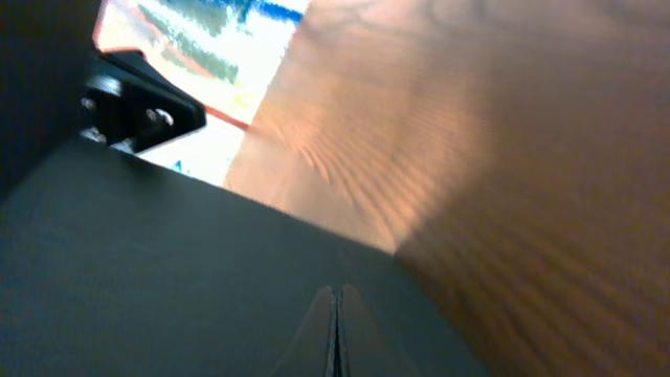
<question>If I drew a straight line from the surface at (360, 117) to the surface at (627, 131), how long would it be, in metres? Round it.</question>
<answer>approx 0.29 metres</answer>
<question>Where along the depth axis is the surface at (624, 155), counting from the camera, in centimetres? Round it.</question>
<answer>It's 19 centimetres away.</answer>
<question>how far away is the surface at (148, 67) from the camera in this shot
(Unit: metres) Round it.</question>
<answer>Maybe 0.21 metres.</answer>
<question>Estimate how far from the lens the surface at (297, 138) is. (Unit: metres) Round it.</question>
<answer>About 0.59 metres.</answer>
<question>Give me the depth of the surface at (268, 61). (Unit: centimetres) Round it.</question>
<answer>Its depth is about 88 centimetres.</answer>
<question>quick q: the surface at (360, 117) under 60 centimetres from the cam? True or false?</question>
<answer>True.</answer>
